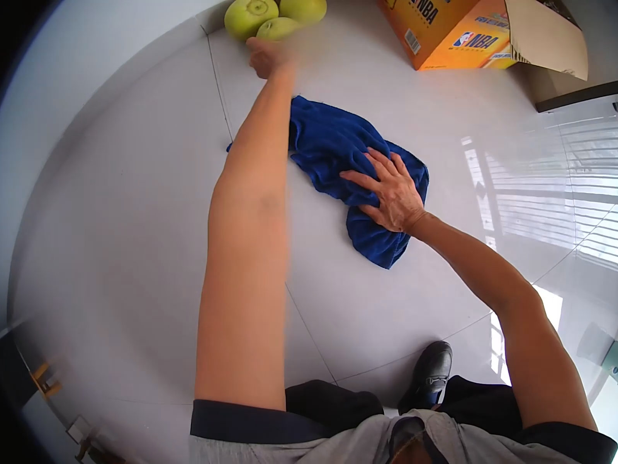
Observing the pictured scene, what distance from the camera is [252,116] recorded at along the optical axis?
8.89 inches

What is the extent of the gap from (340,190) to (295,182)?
0.241 feet

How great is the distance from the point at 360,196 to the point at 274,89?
192 mm

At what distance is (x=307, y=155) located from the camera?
35.4 centimetres

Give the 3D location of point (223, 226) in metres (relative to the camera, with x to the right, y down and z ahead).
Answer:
(-0.066, -0.005, 0.174)

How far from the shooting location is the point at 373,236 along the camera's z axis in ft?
1.212

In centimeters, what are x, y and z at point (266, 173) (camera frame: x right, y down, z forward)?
(-3.7, -5.0, 19.9)

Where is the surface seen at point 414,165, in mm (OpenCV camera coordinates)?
(172, -111, 354)

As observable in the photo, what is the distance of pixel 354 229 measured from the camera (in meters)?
0.377

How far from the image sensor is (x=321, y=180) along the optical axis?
1.196ft

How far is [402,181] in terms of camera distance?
0.338m

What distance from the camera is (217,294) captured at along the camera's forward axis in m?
0.149

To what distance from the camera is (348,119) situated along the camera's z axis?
35.2cm

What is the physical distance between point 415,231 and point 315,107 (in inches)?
9.93

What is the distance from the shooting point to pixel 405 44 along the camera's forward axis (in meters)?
0.314

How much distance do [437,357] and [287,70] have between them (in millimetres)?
560
